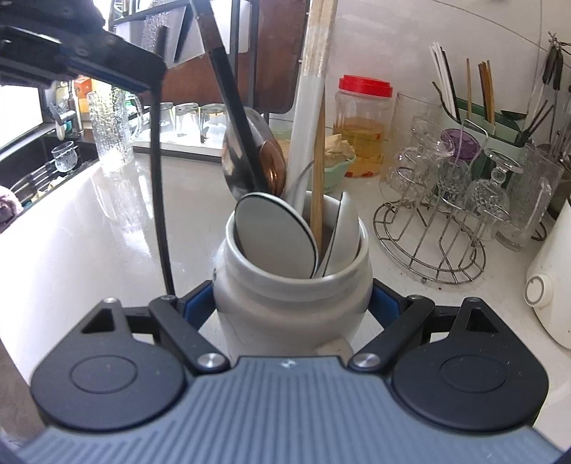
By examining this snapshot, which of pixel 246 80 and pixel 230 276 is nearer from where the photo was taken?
pixel 230 276

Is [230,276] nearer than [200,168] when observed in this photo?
Yes

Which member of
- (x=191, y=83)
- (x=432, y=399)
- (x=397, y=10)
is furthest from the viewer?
(x=191, y=83)

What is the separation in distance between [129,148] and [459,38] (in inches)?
26.02

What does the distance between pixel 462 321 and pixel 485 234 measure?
0.973 ft

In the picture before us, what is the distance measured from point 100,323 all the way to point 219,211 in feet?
0.906

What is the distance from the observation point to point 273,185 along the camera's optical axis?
0.108m

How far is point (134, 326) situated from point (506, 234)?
443mm

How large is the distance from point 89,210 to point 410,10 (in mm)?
634

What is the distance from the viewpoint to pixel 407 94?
0.412 m

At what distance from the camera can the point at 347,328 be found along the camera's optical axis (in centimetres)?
10.0

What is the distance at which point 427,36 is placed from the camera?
0.337 metres

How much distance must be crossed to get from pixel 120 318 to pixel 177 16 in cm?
45.7

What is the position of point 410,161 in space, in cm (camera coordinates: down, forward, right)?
(-7.2, 28.8, 14.8)

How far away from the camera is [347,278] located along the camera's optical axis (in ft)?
0.307

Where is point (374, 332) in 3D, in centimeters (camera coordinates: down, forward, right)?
(9.6, 20.2, 7.4)

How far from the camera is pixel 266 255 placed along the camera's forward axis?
0.100 m

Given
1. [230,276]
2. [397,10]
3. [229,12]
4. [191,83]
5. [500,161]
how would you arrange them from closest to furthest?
1. [230,276]
2. [500,161]
3. [229,12]
4. [397,10]
5. [191,83]

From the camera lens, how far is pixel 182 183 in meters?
0.385

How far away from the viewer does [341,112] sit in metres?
0.404

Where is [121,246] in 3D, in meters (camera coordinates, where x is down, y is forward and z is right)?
(0.031, 0.268, -0.199)

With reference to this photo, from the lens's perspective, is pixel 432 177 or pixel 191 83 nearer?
pixel 432 177

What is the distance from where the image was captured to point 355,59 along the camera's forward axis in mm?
409
